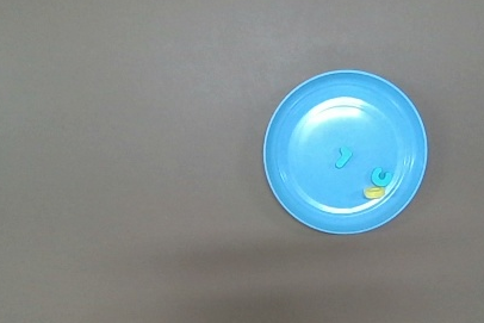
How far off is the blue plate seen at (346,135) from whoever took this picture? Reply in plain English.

I'd estimate 57.3 cm.

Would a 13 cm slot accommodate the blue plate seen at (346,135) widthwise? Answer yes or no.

No

